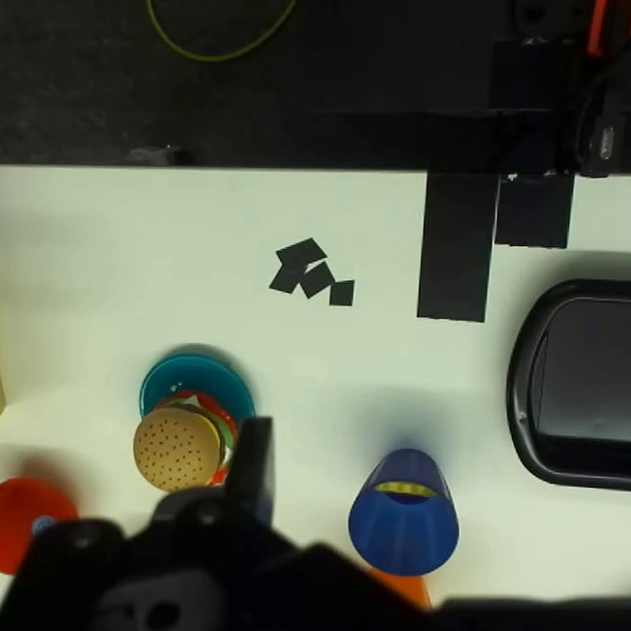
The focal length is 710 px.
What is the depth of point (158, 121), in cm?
132.5
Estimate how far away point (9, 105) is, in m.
1.372
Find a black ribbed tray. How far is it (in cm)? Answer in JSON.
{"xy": [614, 374], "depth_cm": 52.3}
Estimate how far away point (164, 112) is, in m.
1.319
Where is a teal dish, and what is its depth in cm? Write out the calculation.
Position in the image: (201, 374)
Opposite edges: (143, 380), (251, 393)
Apparent size = √((251 - 143)² + (393 - 380)²) = 109 px
True size ≈ 9.2 cm
Distance = focal length · true size / apparent size = 710 · 9.2 / 109 = 59.9 cm
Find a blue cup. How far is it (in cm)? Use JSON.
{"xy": [405, 533], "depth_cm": 55.1}
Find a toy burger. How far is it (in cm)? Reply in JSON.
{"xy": [176, 450], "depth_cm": 54.1}
